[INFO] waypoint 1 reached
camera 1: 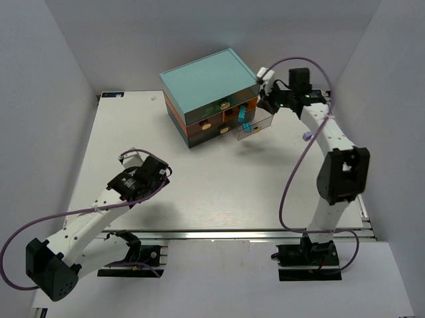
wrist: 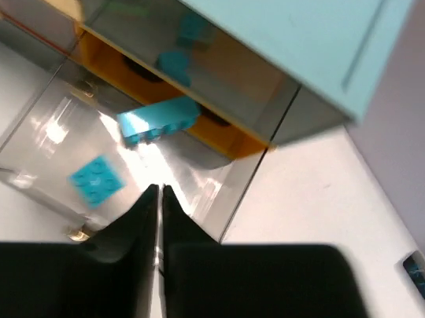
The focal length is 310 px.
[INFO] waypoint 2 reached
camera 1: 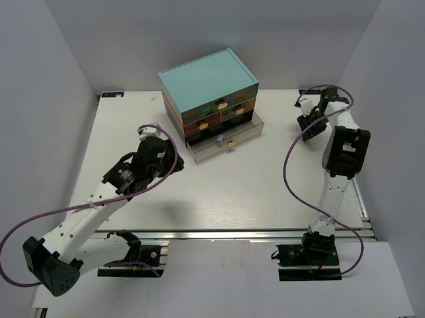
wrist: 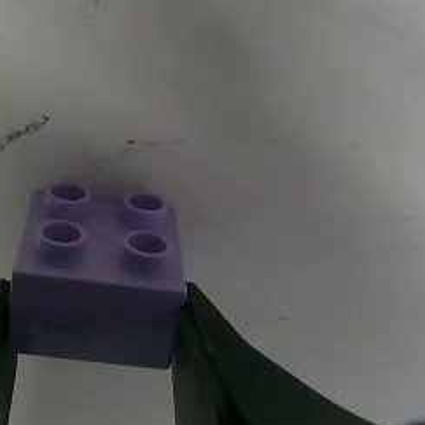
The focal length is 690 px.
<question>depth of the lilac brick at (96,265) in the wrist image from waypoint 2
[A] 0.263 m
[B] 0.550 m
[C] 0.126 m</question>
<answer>[C] 0.126 m</answer>
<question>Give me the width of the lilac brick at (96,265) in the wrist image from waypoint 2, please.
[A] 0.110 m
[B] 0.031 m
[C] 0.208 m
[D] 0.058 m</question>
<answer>[B] 0.031 m</answer>
